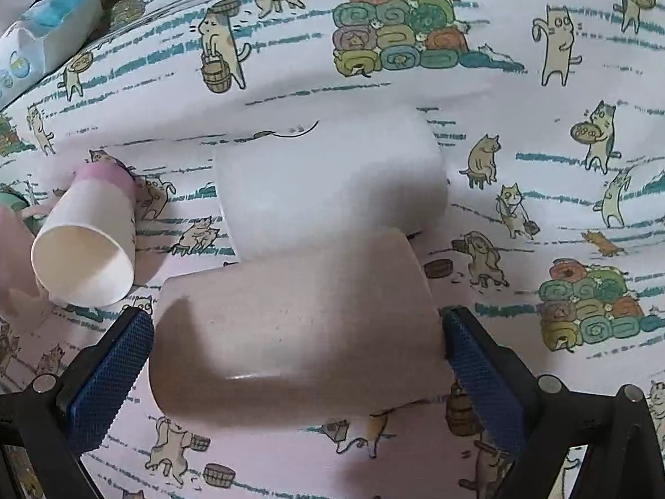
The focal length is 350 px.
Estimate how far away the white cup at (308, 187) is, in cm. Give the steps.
True size: about 10.9 cm
Endpoints: (220, 204), (442, 163)
Size in pixels = sqrt((442 - 220)^2 + (204 - 163)^2) = 226 px
Distance = focal length * true size / size in pixels = 350 * 10.9 / 226 = 16.9 cm
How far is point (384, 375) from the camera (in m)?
0.101
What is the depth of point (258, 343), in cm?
10.7
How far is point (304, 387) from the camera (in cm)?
10.1
